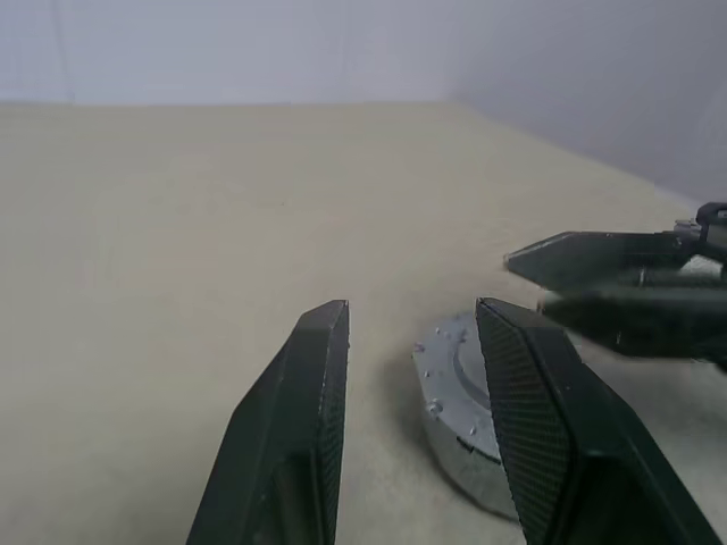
Work out how far the spot at <415, 457> is from the camera's viewpoint.
18.1 cm

What's the as-the-crow-flies distance from the spot at <629, 348> to the spot at <500, 444>?
7.9 cm

Looking at this photo, what's the depth of the spot at <629, 348>?
14.2 cm

Camera-to-spot at <324, 350> range?
7.7 cm

If you stretched a string from the spot at <324, 350> straight to the spot at <579, 495>, how long would it be?
4.4 cm

Please report the distance between the lens and the spot at <579, 495>.
6.2 cm

